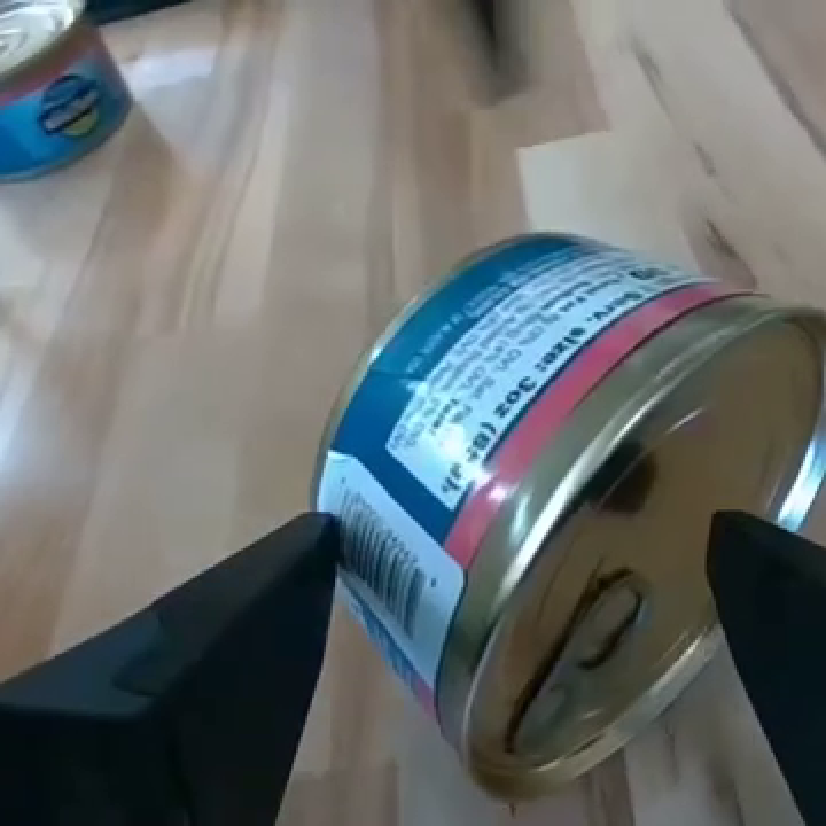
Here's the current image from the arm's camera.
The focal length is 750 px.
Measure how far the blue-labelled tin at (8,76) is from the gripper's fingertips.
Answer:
Approximately 31 centimetres.
